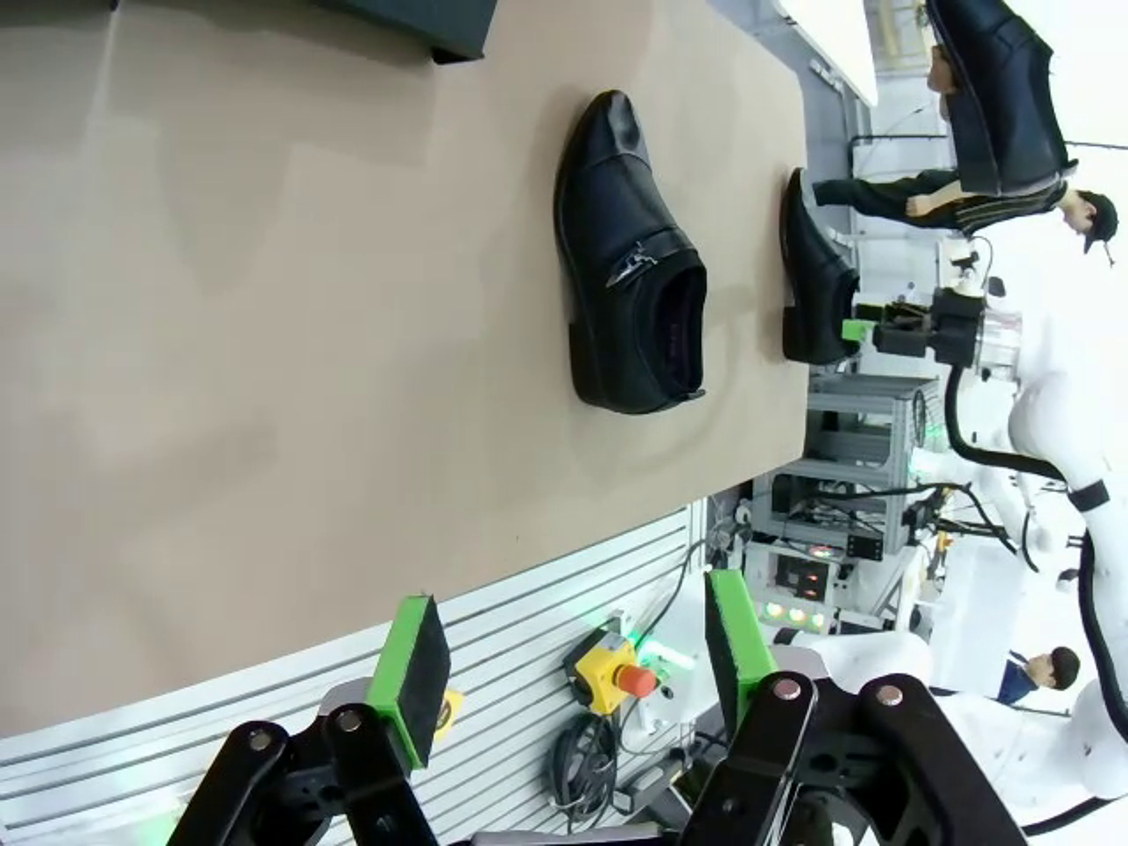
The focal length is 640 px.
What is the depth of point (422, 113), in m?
0.390
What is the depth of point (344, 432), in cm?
38.2
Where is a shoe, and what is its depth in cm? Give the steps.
Pixel: (631, 265)
Endpoints: (562, 260), (692, 244)
Apparent size = √((692 − 562)² + (260 − 244)²) = 131 px
Real size ≈ 10.5 cm
Depth = focal length × real size / apparent size = 640 × 10.5 / 131 = 51.3 cm
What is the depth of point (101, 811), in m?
0.362
